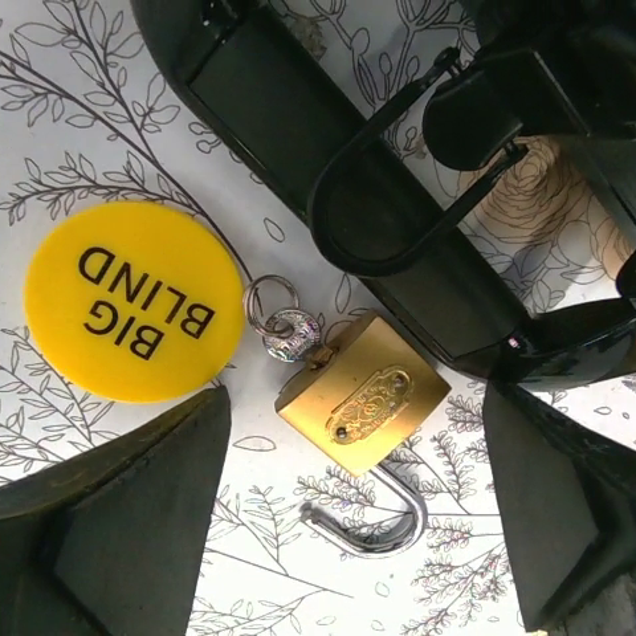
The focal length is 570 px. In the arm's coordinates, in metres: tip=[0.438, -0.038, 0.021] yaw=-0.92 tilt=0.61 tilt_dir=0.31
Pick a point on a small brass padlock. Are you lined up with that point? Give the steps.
Small brass padlock: at (367, 390)
Going straight down, the gripper lands at: (356, 395)
Error right in the picture ~ 0.003 m
Error up in the picture ~ 0.002 m
Picture right, in the arm's axes = (cos(yaw), sin(yaw)) = (cos(-0.92), sin(-0.92)) = (0.606, -0.796)
Picture up, in the arm's axes = (-sin(yaw), cos(yaw)) = (0.796, 0.606)
Move = error right * picture right + error up * picture up = 0.003 * (0.606, -0.796) + 0.002 * (0.796, 0.606) = (0.003, -0.001) m
Target = tip + move = (0.438, -0.038) + (0.003, -0.001) = (0.441, -0.039) m
Distance to move = sqrt(0.003**2 + (-0.001)**2) = 0.003 m
Lined up (within 0.02 m)? 0.003 < 0.02, so yes
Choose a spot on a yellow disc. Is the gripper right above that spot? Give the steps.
Yellow disc: at (133, 278)
Going straight down, the gripper lands at: (356, 395)
Error right in the picture ~ -0.052 m
Error up in the picture ~ 0.034 m
Picture right, in the arm's axes = (cos(yaw), sin(yaw)) = (cos(-0.92), sin(-0.92)) = (0.606, -0.796)
Picture up, in the arm's axes = (-sin(yaw), cos(yaw)) = (0.796, 0.606)
Move = error right * picture right + error up * picture up = -0.052 * (0.606, -0.796) + 0.034 * (0.796, 0.606) = (-0.004, 0.062) m
Target = tip + move = (0.438, -0.038) + (-0.004, 0.062) = (0.434, 0.024) m
Distance to move = sqrt((-0.004)**2 + 0.062**2) = 0.062 m
Lined up (within 0.02 m)? 0.062 >= 0.02, so no
